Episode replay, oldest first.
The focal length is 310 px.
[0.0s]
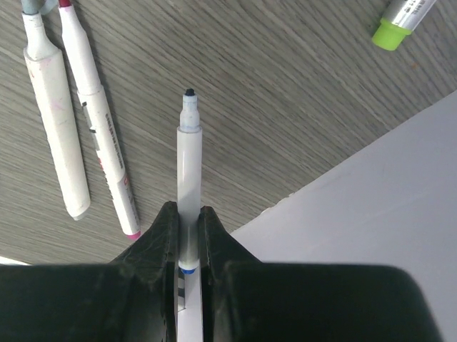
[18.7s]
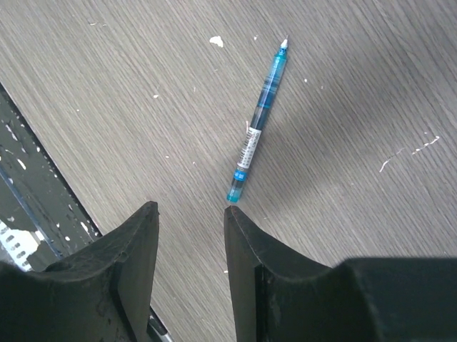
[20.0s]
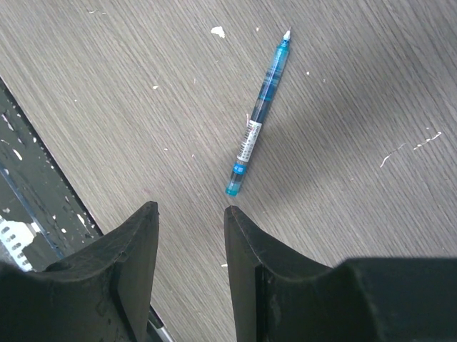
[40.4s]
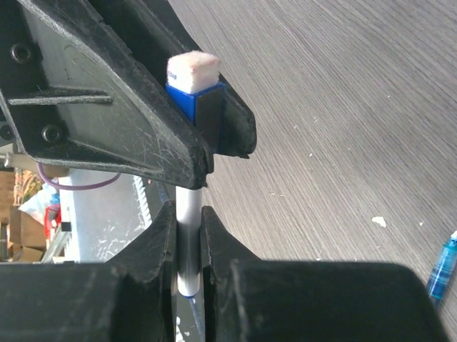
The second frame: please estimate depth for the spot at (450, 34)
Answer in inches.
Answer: 7.5
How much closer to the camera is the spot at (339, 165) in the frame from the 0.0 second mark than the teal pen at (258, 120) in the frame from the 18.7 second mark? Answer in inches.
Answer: 2.2
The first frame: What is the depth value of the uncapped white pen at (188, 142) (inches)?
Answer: 4.2
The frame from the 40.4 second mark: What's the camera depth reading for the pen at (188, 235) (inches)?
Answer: 4.4
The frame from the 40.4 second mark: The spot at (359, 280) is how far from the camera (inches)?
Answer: 1.4
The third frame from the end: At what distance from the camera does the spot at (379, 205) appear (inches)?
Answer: 8.8
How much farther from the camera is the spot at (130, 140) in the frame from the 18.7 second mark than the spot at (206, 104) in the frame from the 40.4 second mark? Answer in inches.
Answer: 6.7
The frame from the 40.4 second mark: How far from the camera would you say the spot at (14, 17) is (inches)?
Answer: 3.8
